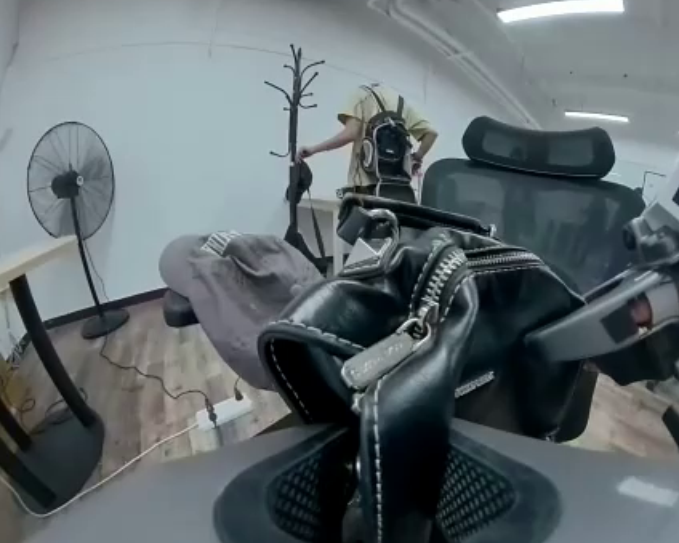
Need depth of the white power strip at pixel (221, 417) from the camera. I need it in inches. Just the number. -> 31.0
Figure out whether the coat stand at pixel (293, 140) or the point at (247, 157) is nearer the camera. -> coat stand at pixel (293, 140)
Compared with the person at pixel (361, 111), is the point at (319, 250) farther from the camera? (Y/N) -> Y.
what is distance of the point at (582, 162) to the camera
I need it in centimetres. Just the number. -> 35.2
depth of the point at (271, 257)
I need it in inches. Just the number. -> 11.6
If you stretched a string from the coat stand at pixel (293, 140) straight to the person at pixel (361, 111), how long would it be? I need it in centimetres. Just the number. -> 43.8
